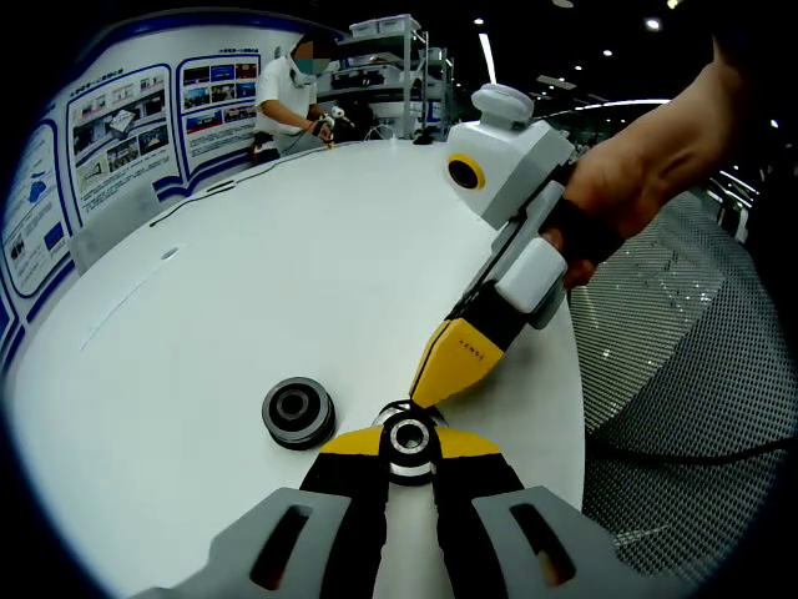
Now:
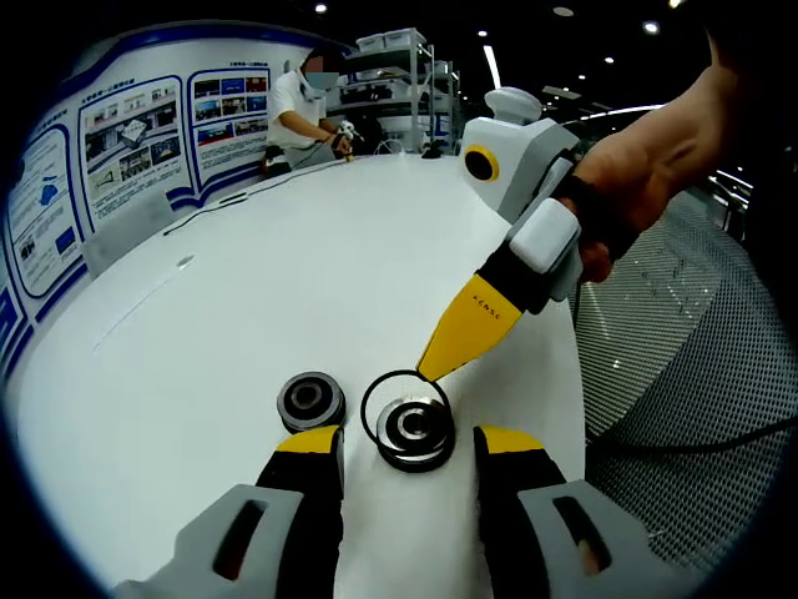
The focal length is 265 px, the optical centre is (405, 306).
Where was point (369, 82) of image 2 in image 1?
[361, 68]
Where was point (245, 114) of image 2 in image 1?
[234, 100]
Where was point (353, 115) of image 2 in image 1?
[344, 100]
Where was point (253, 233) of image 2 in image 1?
[239, 223]
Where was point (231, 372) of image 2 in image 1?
[214, 375]
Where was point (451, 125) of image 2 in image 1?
[444, 112]
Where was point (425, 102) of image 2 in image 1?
[418, 89]
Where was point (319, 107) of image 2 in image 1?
[310, 93]
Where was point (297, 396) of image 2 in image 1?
[282, 405]
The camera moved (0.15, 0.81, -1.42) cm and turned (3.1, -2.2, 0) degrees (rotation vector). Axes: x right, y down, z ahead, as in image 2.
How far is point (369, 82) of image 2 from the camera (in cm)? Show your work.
Same point in image 1: (361, 68)
Lens distortion: too large to triangulate
Depth by eye: about 180.5 cm
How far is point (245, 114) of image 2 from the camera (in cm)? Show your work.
Same point in image 1: (234, 100)
Lens distortion: too large to triangulate
Depth by eye: about 160.4 cm
